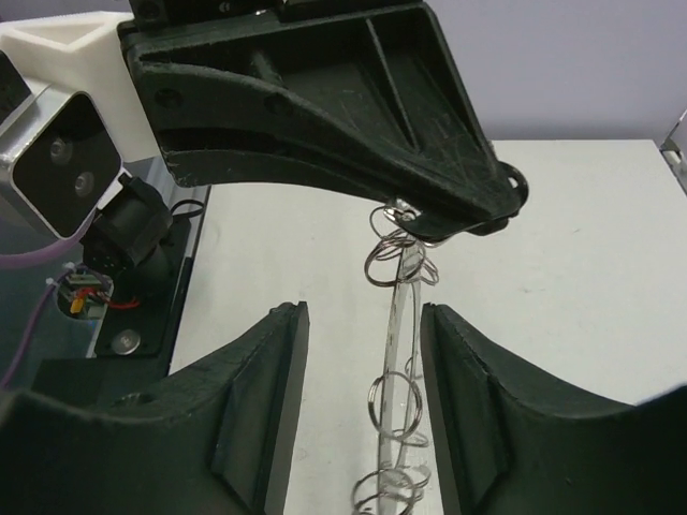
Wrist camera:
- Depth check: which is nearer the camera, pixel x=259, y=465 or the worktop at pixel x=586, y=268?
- That would be pixel x=259, y=465.
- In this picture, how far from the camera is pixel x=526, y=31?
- It's 61.4 cm away.
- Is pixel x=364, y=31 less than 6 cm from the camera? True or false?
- false
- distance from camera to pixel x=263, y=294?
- It's roughly 57.1 cm from the lens.
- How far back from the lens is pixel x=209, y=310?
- Approximately 55.9 cm.
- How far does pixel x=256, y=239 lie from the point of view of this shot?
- It's about 62.2 cm away.
